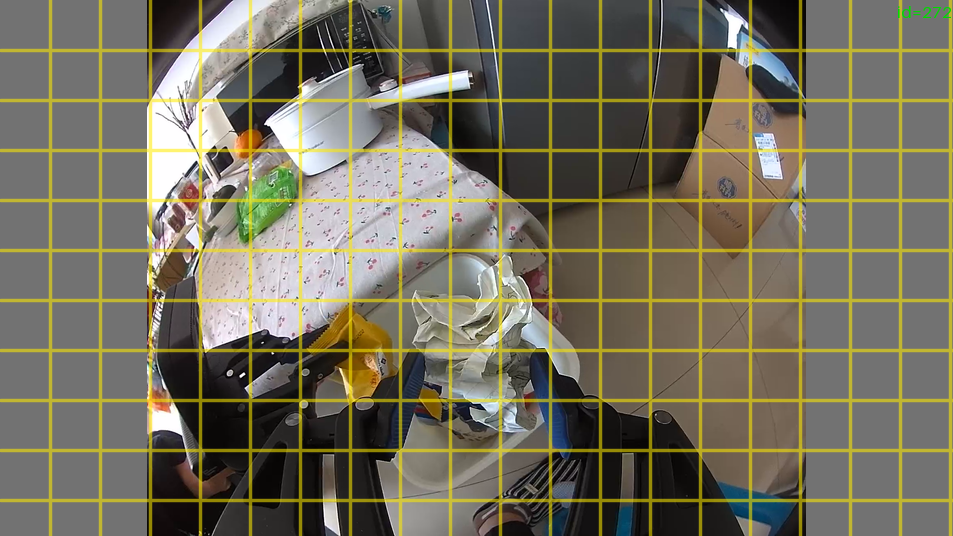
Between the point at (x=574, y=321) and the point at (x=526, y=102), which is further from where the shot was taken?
The point at (x=574, y=321)

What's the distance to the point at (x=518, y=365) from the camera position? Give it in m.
About 0.109 m

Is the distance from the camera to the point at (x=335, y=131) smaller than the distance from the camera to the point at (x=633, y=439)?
Nope

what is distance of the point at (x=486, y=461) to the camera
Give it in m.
About 0.201 m

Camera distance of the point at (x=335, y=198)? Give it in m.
About 0.358 m

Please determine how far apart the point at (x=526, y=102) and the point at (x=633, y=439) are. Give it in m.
About 0.477 m

